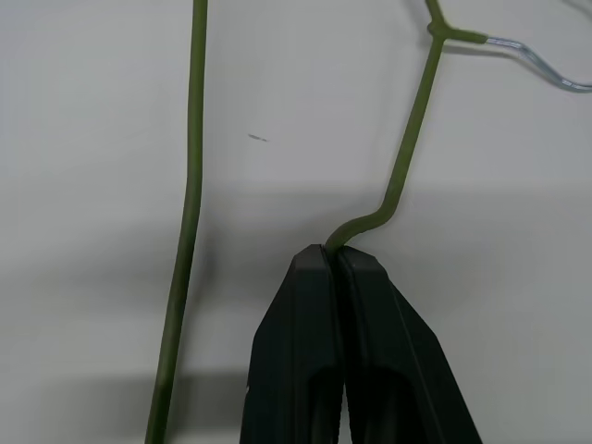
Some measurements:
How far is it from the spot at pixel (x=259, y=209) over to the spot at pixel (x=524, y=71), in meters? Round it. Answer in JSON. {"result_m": 0.10}
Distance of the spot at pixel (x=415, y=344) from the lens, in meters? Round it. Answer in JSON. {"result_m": 0.06}
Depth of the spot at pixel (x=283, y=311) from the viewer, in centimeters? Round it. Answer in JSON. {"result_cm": 7}
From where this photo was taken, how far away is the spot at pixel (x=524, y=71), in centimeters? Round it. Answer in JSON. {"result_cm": 12}
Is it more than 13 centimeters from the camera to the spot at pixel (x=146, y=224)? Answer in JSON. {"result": false}
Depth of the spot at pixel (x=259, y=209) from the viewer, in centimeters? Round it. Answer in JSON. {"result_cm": 10}
